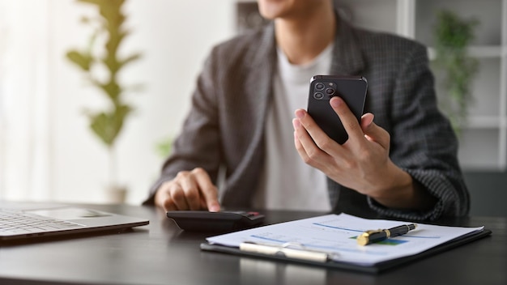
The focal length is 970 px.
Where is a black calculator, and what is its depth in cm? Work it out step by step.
Position in the image: (215, 220)
Edge pixels: (168, 217), (263, 220)
Apparent size = √((263 − 168)² + (220 − 217)²) = 95 px
True size ≈ 12.8 cm
Distance from the camera = focal length × true size ÷ apparent size = 970 × 12.8 ÷ 95 = 130.7 cm
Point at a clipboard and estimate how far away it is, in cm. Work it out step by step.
Position in the image: (348, 265)
Edge pixels: (202, 250), (489, 233)
Apparent size = √((489 − 202)² + (250 − 233)²) = 288 px
True size ≈ 32.1 cm
Distance from the camera = focal length × true size ÷ apparent size = 970 × 32.1 ÷ 288 = 108.1 cm
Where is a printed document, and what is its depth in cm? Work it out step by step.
Position in the image: (345, 238)
Edge pixels: (206, 238), (479, 231)
Apparent size = √((479 − 206)² + (238 − 231)²) = 273 px
True size ≈ 33.0 cm
Distance from the camera = focal length × true size ÷ apparent size = 970 × 33.0 ÷ 273 = 117.3 cm
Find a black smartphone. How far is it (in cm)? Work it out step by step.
Position in the image: (330, 91)
Edge pixels: (323, 130), (347, 76)
Apparent size = √((347 − 323)² + (130 − 76)²) = 59 px
True size ≈ 7.8 cm
Distance from the camera = focal length × true size ÷ apparent size = 970 × 7.8 ÷ 59 = 128.2 cm
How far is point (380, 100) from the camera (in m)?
1.82
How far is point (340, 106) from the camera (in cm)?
127.1
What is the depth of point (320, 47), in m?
2.01
